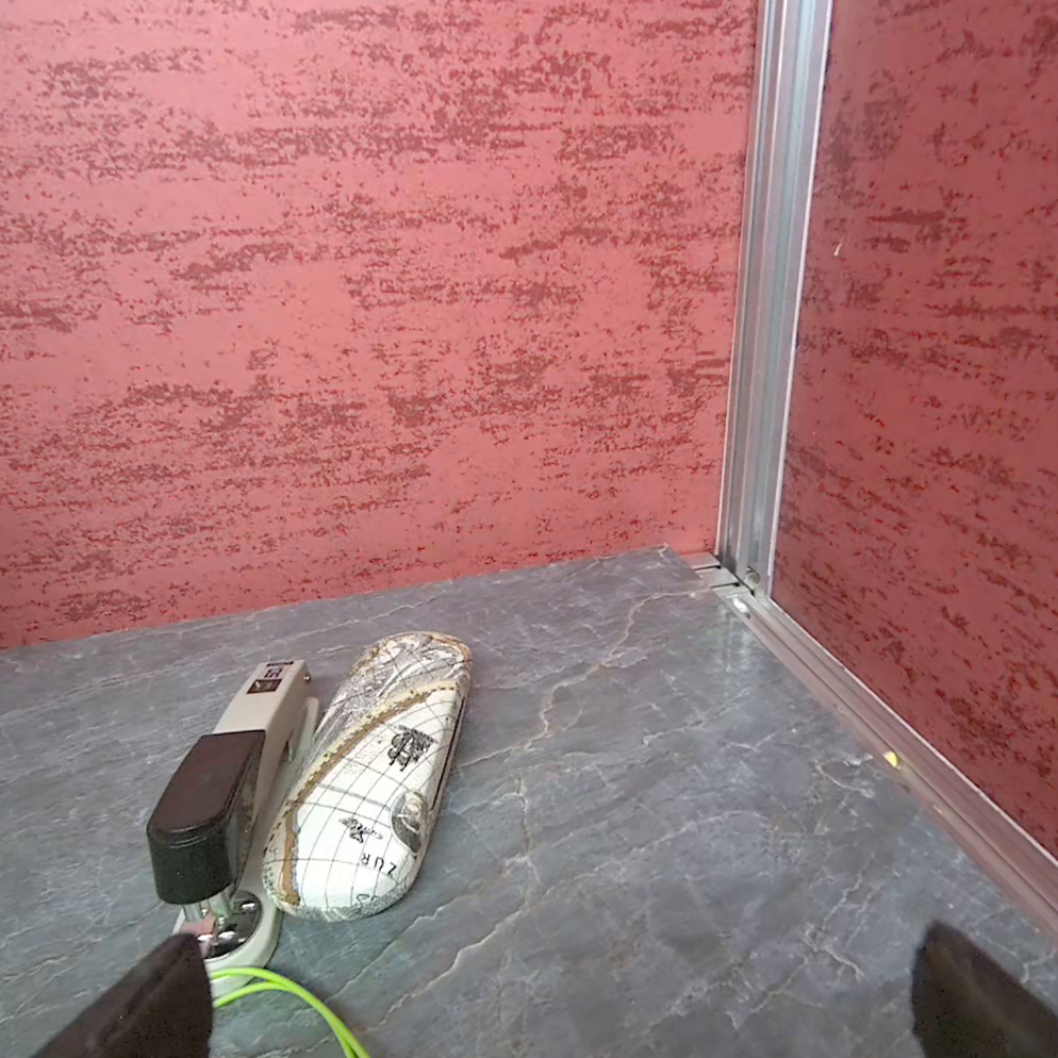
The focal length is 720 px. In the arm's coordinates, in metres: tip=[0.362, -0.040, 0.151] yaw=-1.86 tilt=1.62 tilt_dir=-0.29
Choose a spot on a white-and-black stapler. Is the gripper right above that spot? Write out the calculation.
White-and-black stapler: pixel (231, 811)
Spot straight below the gripper: below the picture
Gap right in the picture ≈ -0.114 m
Gap up in the picture ≈ 0.125 m
Picture right, in the arm's axes = (cos(yaw), sin(yaw)) = (cos(-1.86), sin(-1.86)) = (-0.285, -0.958)
Picture up, in the arm's axes = (-sin(yaw), cos(yaw)) = (0.958, -0.285)
Move = gap right × picture right + gap up × picture up = -0.114 × (-0.285, -0.958) + 0.125 × (0.958, -0.285) = (0.152, 0.074) m
New position = tip + move = (0.362, -0.040) + (0.152, 0.074) = (0.514, 0.034) m
Length of the move = √(0.152² + 0.074²) = 0.169 m
Lined up (within 0.02 m)? 0.169 ≥ 0.02, so no
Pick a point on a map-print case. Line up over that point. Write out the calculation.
Map-print case: pixel (367, 788)
Spot straight below the gripper: below the picture
Gap right in the picture ≈ -0.079 m
Gap up in the picture ≈ 0.158 m
Picture right, in the arm's axes = (cos(yaw), sin(yaw)) = (cos(-1.86), sin(-1.86)) = (-0.285, -0.958)
Picture up, in the arm's axes = (-sin(yaw), cos(yaw)) = (0.958, -0.285)
Move = gap right × picture right + gap up × picture up = -0.079 × (-0.285, -0.958) + 0.158 × (0.958, -0.285) = (0.174, 0.031) m
New position = tip + move = (0.362, -0.040) + (0.174, 0.031) = (0.536, -0.009) m
Length of the move = √(0.174² + 0.031²) = 0.177 m
Already lined up (within 0.02 m)? 0.177 ≥ 0.02, so no
